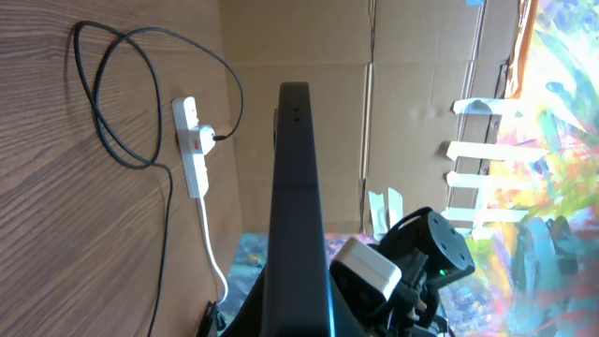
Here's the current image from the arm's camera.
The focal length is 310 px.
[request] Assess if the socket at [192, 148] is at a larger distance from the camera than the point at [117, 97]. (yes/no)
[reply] yes
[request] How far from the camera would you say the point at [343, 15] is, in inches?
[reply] approximately 34.2 inches
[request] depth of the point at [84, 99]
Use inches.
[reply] approximately 13.5 inches
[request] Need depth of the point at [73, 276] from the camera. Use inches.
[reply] approximately 12.6 inches
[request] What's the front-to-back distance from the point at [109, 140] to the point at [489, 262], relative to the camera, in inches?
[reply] approximately 30.9 inches
